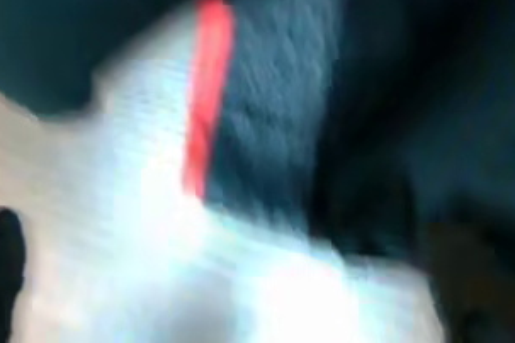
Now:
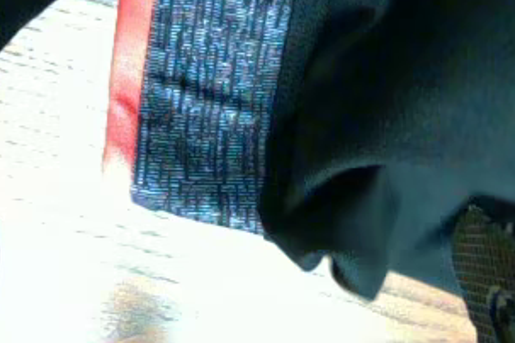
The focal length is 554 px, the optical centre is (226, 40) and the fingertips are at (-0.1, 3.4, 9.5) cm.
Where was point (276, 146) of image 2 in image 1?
[320, 162]
